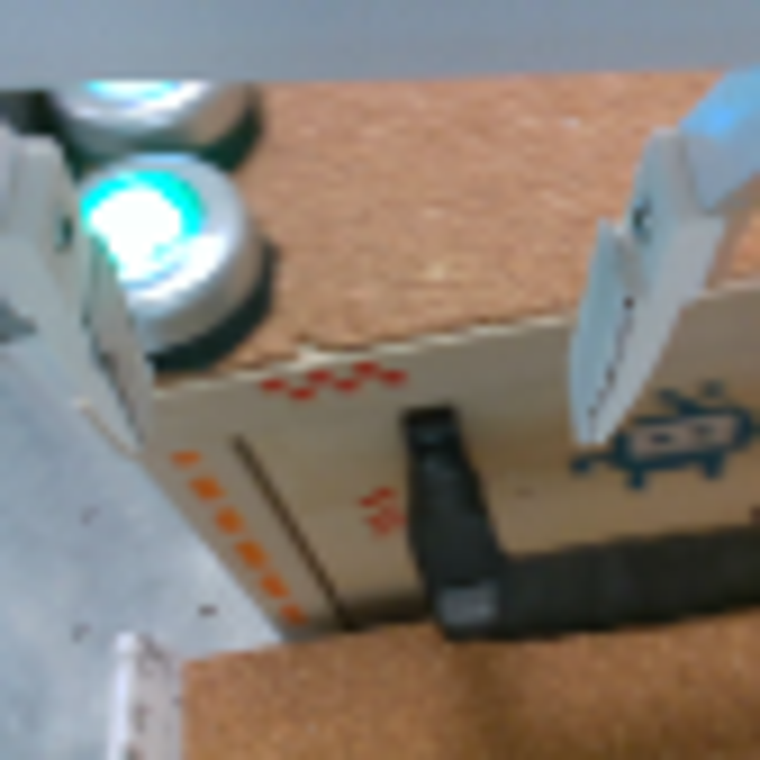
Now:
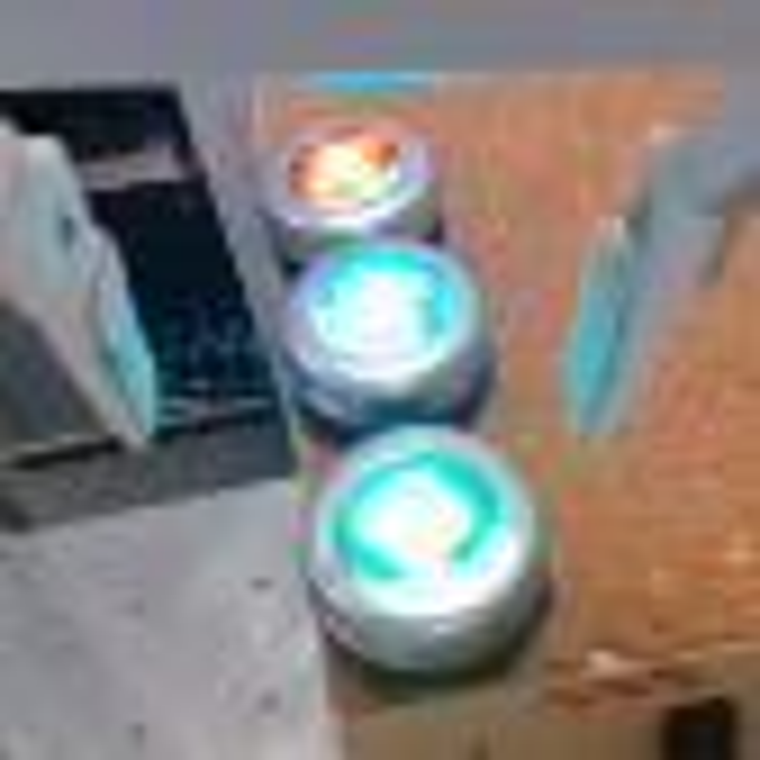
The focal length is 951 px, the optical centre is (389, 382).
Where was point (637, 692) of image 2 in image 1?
[348, 386]
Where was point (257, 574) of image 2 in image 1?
hidden
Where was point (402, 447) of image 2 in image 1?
[135, 170]
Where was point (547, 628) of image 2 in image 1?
[265, 328]
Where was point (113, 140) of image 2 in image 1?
out of view
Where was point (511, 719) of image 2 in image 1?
[245, 411]
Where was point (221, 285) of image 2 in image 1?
hidden
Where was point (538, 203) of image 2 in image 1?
out of view
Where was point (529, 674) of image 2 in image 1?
[243, 364]
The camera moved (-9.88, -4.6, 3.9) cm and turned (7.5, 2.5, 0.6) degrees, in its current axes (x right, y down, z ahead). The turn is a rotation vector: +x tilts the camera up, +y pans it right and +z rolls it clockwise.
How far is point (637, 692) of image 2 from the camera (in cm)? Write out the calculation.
Match in image 1: (348, 386)
Lens distortion: small
With the camera's turn undone = (348, 386) rotated by (-7.5, -2.5, -0.6) degrees = (306, 512)
Shift in x = 306 - 637 = -331 px
Pixels from centre = 306 - 389 = -83 px
Depth = (focal length * move right - pixels from centre * move ahead) / shift = (951 * (-9.88) - (-83) * 3.9) / (-331) = (-9395.88 - (-323.7)) / (-331) = -9072.18 / (-331) = 27.4 cm
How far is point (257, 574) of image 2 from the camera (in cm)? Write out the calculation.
Match in image 1: hidden, so can't triangulate
Estimated depth ~ 78.6 cm
